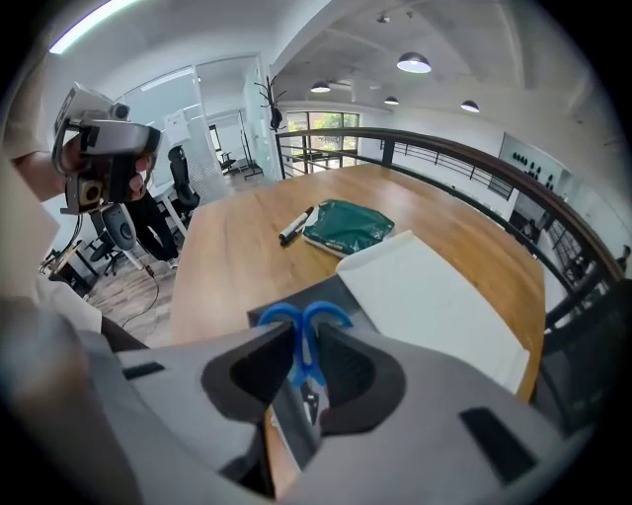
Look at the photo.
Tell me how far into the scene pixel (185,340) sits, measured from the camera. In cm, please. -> 18.3
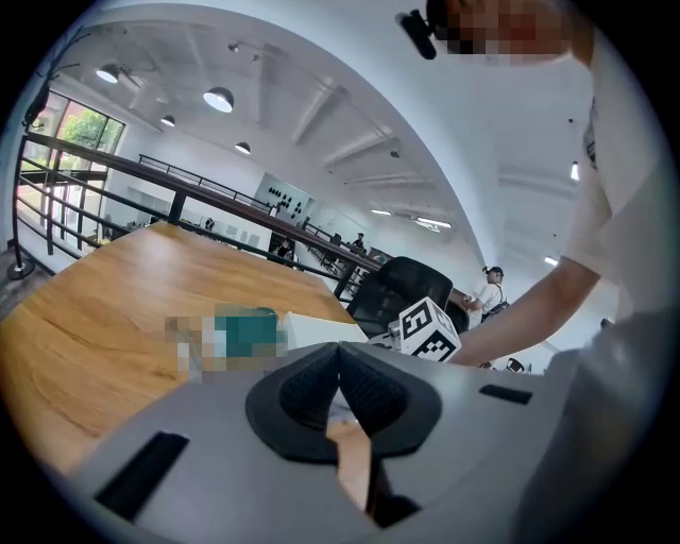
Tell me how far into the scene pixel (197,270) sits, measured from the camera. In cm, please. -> 45.5
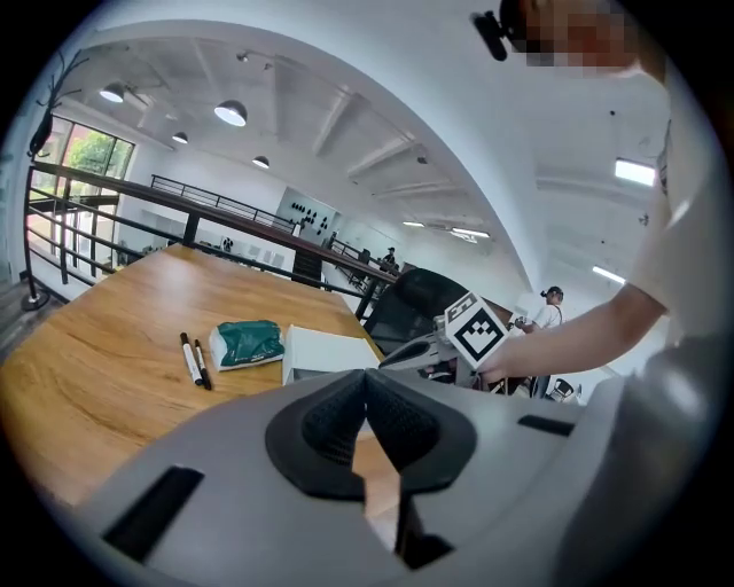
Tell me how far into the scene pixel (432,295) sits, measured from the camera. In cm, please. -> 68.7
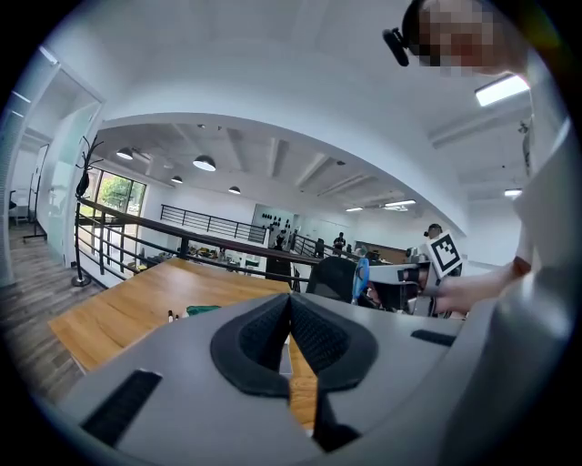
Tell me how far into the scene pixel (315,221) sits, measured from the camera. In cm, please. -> 752.9
